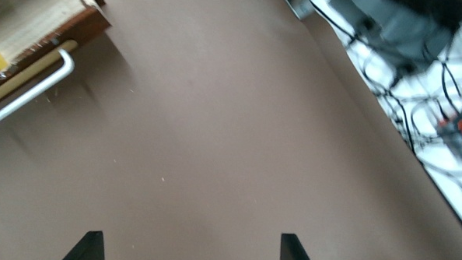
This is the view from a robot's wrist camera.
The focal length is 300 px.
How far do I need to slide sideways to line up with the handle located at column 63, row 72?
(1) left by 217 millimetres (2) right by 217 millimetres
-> (1) left by 217 millimetres
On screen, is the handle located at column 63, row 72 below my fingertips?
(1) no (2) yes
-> (1) no
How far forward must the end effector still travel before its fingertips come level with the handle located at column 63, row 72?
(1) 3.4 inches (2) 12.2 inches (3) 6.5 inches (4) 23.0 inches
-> (2) 12.2 inches
